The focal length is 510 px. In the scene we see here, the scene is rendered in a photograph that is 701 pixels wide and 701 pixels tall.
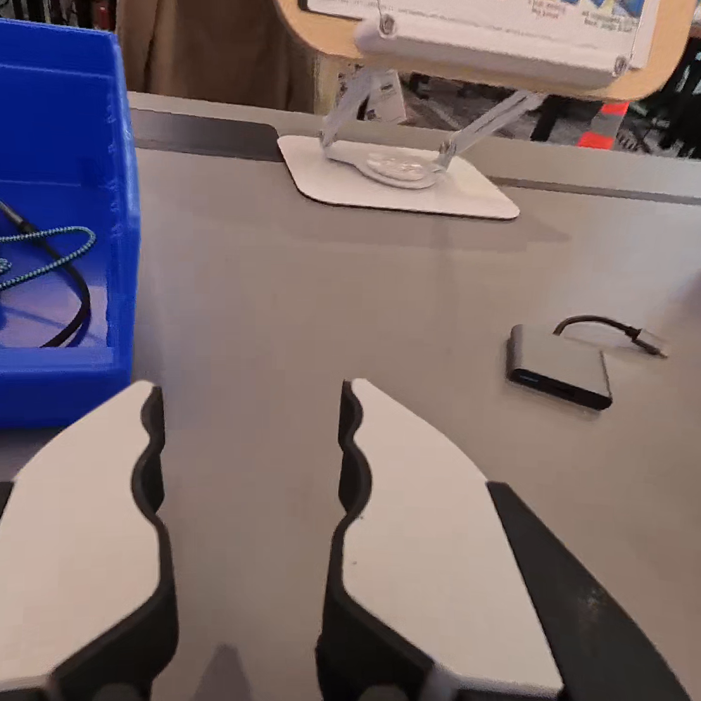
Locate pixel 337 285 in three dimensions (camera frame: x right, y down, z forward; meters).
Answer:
(-0.013, -0.043, 0.375)

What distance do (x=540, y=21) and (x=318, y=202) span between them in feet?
0.658

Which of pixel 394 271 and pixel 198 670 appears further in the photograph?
pixel 394 271

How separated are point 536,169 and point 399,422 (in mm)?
668

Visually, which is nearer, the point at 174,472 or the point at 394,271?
the point at 174,472

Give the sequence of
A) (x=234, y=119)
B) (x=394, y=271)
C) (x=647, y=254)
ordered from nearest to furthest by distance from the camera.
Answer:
(x=394, y=271) < (x=647, y=254) < (x=234, y=119)

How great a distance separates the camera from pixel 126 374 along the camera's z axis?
0.606ft

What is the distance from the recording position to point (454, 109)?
169.90 inches

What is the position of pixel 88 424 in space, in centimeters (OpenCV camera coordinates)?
(-5.4, 1.5, 9.7)

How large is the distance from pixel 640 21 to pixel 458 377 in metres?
0.345

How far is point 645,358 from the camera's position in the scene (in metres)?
0.397

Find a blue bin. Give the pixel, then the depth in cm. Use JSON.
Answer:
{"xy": [123, 236], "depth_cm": 17.1}

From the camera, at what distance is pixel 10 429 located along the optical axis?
0.203m

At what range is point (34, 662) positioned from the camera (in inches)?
2.03

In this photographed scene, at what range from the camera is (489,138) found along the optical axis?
775mm

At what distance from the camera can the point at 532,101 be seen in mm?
508

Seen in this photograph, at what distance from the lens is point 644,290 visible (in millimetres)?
492

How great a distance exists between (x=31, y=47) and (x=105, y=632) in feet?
1.367
